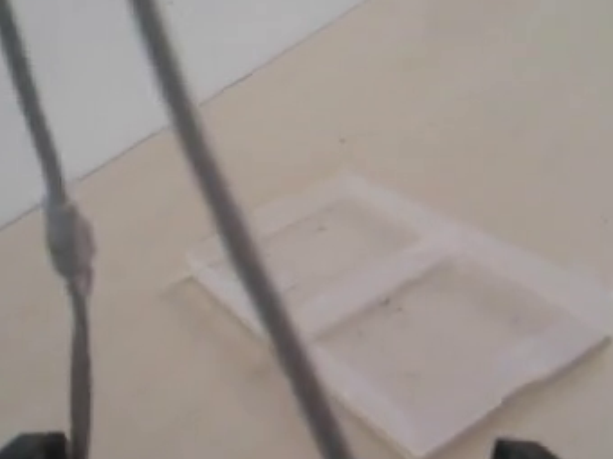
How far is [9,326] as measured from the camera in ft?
1.47

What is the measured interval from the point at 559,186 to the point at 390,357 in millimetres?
158

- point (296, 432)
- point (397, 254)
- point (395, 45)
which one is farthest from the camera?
point (395, 45)

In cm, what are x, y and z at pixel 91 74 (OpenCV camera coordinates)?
(-13.7, -9.8, 56.3)

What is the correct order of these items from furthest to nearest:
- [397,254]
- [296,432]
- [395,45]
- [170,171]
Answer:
[395,45] → [170,171] → [397,254] → [296,432]

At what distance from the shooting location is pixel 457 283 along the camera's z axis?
40.9 cm

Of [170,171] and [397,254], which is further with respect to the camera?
[170,171]

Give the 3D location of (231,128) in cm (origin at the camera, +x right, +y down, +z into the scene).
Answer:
(-5.1, -6.9, 60.8)

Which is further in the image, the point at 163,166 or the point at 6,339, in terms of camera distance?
the point at 163,166

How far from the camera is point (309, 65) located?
0.68 m

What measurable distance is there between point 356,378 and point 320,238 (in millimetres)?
116

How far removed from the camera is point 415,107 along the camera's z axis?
0.58 meters

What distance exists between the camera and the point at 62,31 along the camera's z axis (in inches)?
21.22

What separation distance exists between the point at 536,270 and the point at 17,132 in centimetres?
31.5

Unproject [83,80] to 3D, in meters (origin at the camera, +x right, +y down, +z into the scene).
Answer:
(-0.140, -0.094, 0.559)

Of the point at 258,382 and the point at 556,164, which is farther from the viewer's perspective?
the point at 556,164

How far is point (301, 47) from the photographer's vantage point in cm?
72.1

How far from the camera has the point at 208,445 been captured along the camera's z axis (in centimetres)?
34.8

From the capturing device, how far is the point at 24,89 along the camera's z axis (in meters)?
0.53

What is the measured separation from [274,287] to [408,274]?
64 millimetres

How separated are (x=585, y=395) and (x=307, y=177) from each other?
23.6 centimetres

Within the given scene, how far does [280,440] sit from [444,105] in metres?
0.30

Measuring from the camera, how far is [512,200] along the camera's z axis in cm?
46.6
